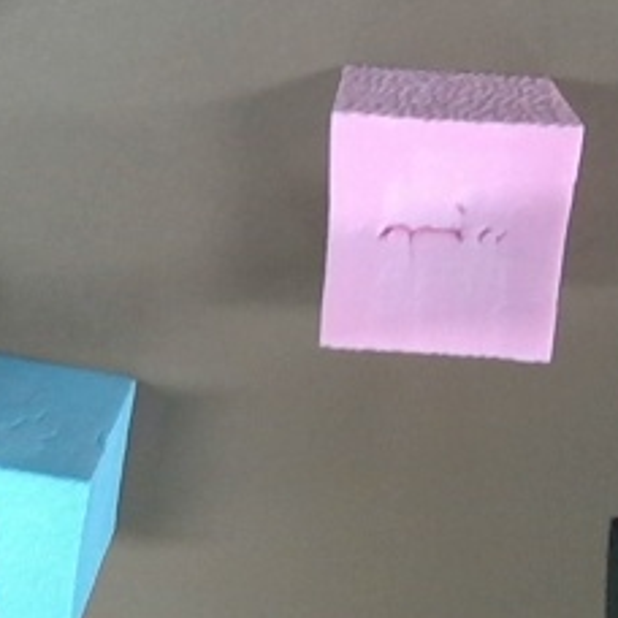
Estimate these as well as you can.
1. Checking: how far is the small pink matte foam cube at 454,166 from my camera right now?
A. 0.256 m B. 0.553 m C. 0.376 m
A
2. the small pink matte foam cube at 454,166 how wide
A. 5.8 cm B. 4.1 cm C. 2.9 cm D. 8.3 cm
A
